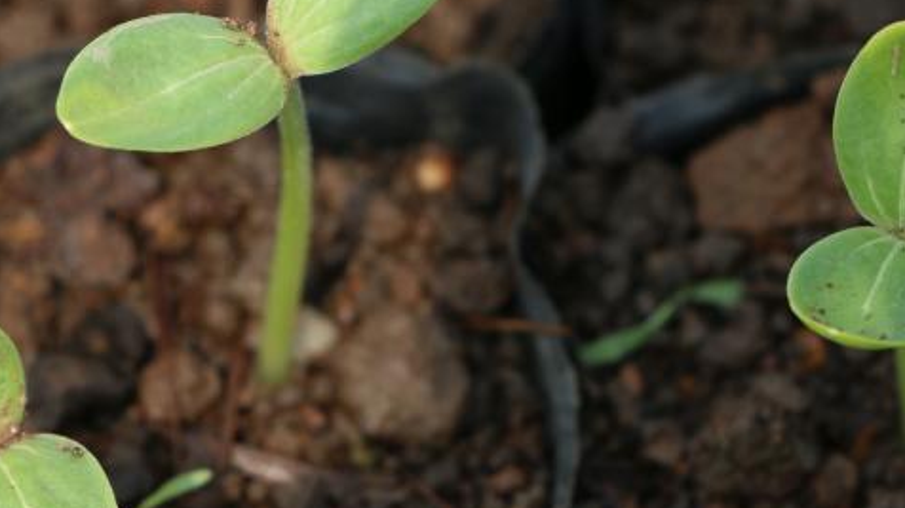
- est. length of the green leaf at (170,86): 3.0 cm
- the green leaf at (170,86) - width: 1.7 cm
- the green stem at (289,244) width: 0.5 cm
